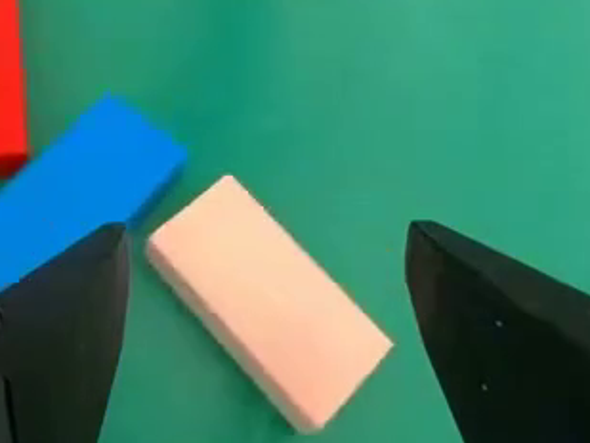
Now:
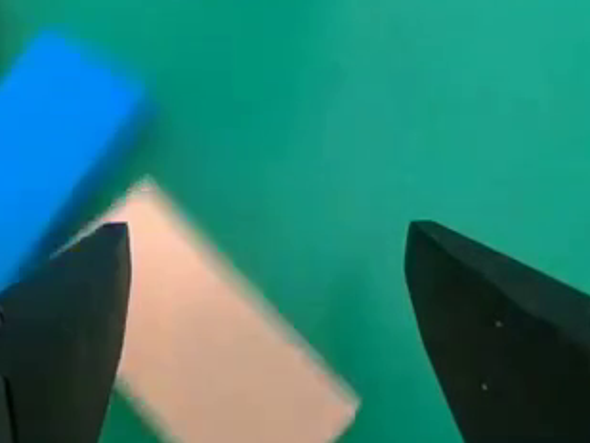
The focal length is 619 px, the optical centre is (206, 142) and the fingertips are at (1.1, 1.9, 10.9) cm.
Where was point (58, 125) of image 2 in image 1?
[109, 167]
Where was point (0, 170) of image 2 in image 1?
[62, 200]
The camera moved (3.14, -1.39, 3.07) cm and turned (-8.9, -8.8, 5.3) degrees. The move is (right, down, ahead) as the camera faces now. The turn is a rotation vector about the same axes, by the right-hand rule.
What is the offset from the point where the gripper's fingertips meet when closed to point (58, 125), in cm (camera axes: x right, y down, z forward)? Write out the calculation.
Match in image 1: (109, 167)
Lens distortion: small
Corrected for the turn = (109, 167) rotated by (8.9, 8.8, -5.3) degrees = (203, 75)
Disparity in x = 203 - 58 = 145 px
Pixels from centre = 203 - 206 = -3 px
Depth = (focal length * move right - pixels from centre * move ahead) / disparity = (619 * 3.14 - (-3) * 3.07) / 145 = (1943.66 - (-9.21)) / 145 = 1952.87 / 145 = 13.5 cm
Right of the camera = (x - centre x) * depth / focal length = (58 - 206) * 13.5 / 619 = -3.2 cm
Down from the camera = (y - centre y) * depth / focal length = (125 - 142) * 13.5 / 619 = -0.4 cm
From the fingertips = (right, down, depth) - fingertips = (-3.2, -0.4, 13.5) - (1.1, 1.9, 10.9) = (-4.3, -2.3, 2.6) cm
Between the fingers? no
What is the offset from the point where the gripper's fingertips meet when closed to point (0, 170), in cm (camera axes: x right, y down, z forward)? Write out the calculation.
Match in image 1: (62, 200)
Lens distortion: small
Corrected for the turn = (62, 200) rotated by (8.9, 8.8, -5.3) degrees = (161, 112)
Disparity in x = 161 - 0 = 161 px
Pixels from centre = 161 - 206 = -45 px
Depth = (focal length * move right - pixels from centre * move ahead) / disparity = (619 * 3.14 - (-45) * 3.07) / 161 = (1943.66 - (-138.15)) / 161 = 2081.81 / 161 = 12.9 cm
Right of the camera = (x - centre x) * depth / focal length = (0 - 206) * 12.9 / 619 = -4.3 cm
Down from the camera = (y - centre y) * depth / focal length = (170 - 142) * 12.9 / 619 = 0.6 cm
From the fingertips = (right, down, depth) - fingertips = (-4.3, 0.6, 12.9) - (1.1, 1.9, 10.9) = (-5.4, -1.3, 2.0) cm
Between the fingers? no
